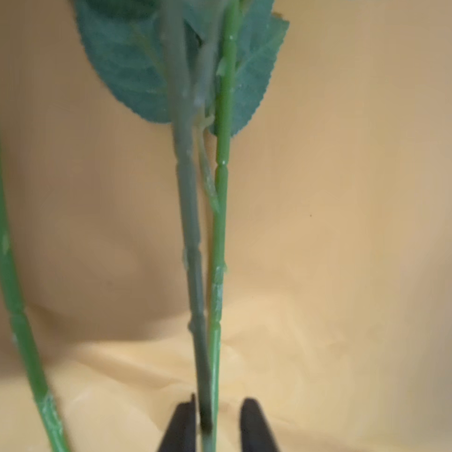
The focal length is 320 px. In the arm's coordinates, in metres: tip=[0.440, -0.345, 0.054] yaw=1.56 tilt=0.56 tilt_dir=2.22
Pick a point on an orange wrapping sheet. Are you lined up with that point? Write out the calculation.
Orange wrapping sheet: pixel (416, 174)
Going straight down, the gripper lands at: (169, 370)
Offset right in the image ≈ 0.136 m
Offset up in the image ≈ 0.073 m
Image right, in the arm's axes = (cos(yaw), sin(yaw)) = (cos(1.56), sin(1.56)) = (0.011, 1.000)
Image up, in the arm's axes = (-sin(yaw), cos(yaw)) = (-1.000, 0.011)
Move = offset right × image right + offset up × image up = 0.136 × (0.011, 1.000) + 0.073 × (-1.000, 0.011) = (-0.072, 0.137) m
Goal = tip + move = (0.440, -0.345) + (-0.072, 0.137) = (0.368, -0.208) m
Distance to move = √((-0.072)² + 0.137²) = 0.155 m
Lined up (within 0.02 m)? 0.155 ≥ 0.02, so no
